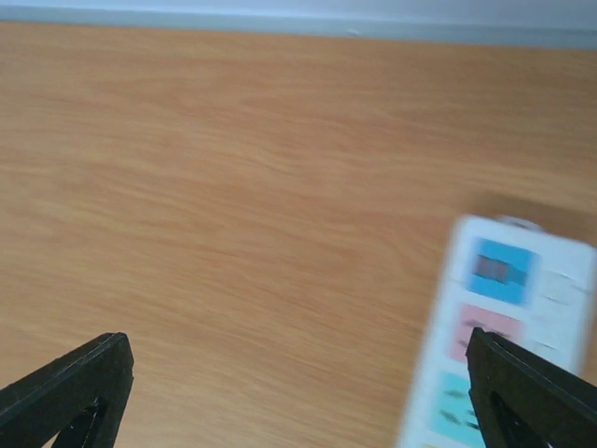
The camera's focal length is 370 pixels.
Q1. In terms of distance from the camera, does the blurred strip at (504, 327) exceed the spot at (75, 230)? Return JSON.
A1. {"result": false}

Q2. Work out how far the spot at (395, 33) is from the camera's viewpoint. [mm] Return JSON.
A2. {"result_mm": 307}

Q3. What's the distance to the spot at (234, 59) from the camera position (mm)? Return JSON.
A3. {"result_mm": 339}

